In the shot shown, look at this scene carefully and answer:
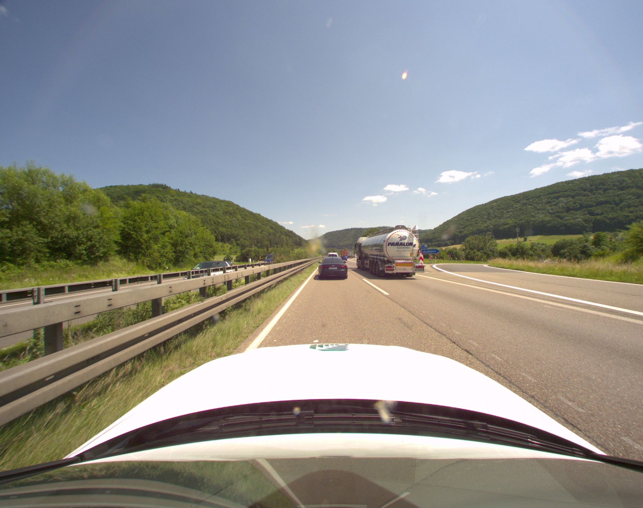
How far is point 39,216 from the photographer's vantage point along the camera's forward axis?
847 inches

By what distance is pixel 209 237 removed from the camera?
169 feet

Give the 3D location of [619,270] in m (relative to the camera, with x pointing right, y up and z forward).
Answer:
(15.97, -0.96, 13.08)

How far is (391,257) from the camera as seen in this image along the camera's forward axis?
14.9 meters

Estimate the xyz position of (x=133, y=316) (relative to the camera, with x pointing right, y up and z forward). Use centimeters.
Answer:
(-289, -94, 360)

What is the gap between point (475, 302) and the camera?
7.32 meters

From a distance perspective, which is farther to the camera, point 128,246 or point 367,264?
point 128,246

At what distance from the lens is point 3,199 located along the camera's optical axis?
18.9 metres

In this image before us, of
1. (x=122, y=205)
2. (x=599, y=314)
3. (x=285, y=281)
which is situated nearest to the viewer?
(x=599, y=314)

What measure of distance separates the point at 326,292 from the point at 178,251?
3717cm

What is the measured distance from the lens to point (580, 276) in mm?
14938

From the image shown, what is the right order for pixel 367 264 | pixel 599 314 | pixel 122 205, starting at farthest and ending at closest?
pixel 122 205 → pixel 367 264 → pixel 599 314

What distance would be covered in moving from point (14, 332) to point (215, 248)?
55.0 m

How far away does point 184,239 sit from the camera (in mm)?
39712

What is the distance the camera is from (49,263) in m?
22.1

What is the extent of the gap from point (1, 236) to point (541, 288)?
35.7m

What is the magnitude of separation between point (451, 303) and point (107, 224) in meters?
37.1

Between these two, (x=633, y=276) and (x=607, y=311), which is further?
(x=633, y=276)

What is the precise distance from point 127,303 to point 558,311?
881 cm

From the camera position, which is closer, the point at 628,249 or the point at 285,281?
the point at 285,281

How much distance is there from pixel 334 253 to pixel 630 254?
99.4 ft

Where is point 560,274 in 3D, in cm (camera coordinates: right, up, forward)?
(1608, -150, 1648)

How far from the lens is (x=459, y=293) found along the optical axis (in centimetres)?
898
